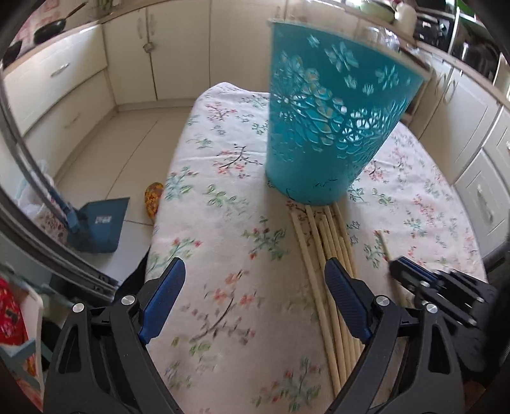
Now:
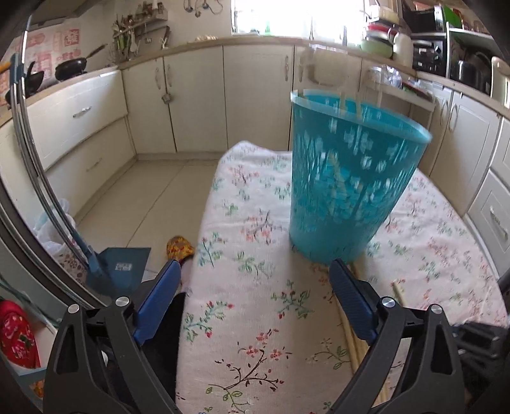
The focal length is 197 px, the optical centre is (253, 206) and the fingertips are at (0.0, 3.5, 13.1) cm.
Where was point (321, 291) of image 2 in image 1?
[298, 230]
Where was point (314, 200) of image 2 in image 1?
[292, 123]
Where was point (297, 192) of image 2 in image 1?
[273, 117]
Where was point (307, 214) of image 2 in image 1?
[284, 141]
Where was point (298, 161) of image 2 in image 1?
[275, 83]
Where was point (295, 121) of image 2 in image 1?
[273, 42]
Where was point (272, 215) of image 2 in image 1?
[248, 149]
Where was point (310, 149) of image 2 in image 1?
[287, 67]
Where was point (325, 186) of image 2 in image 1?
[304, 106]
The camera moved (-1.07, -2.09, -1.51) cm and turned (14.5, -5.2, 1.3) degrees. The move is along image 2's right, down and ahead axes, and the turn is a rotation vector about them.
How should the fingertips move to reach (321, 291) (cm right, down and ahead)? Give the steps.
Same point in image 1: (298, 230)
Lens distortion: too large to triangulate
Estimated depth ≈ 17.6 cm
Right of the camera ≈ 6.8 cm
Down from the camera ≈ 8.5 cm
Offset = (right, down, depth) - fingertips = (6.8, 8.5, 17.6) - (0.0, 3.5, 13.1) = (6.8, 5.0, 4.5) cm
Between the fingers? no
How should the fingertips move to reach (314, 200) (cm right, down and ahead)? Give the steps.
Same point in image 1: (292, 123)
Lens distortion: too large to triangulate
Estimated depth ≈ 15.9 cm
Right of the camera ≈ 5.1 cm
Down from the camera ≈ -0.5 cm
Offset = (right, down, depth) - fingertips = (5.1, -0.5, 15.9) - (0.0, 3.5, 13.1) = (5.1, -4.0, 2.8) cm
Between the fingers? no
